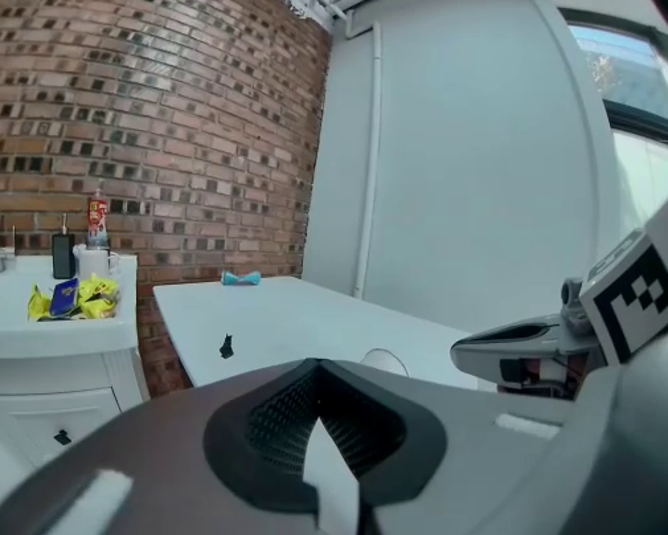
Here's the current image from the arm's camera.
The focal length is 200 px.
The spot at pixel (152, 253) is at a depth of 57 cm.
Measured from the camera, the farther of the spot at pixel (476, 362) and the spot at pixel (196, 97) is the spot at pixel (196, 97).
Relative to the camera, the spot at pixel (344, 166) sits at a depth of 99 cm.
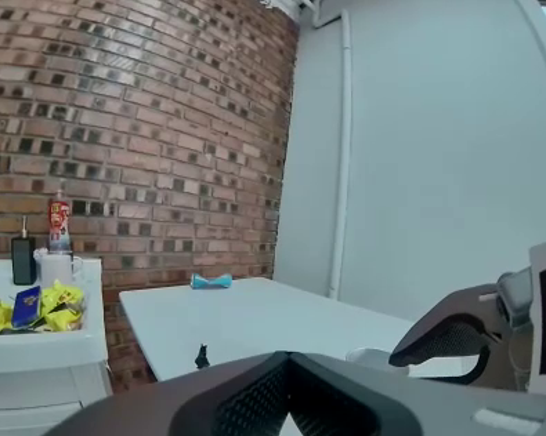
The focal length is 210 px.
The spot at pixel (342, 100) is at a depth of 99 cm.
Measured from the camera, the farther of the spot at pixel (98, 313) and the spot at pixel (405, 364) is the spot at pixel (98, 313).
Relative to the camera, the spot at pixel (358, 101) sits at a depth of 92 cm.
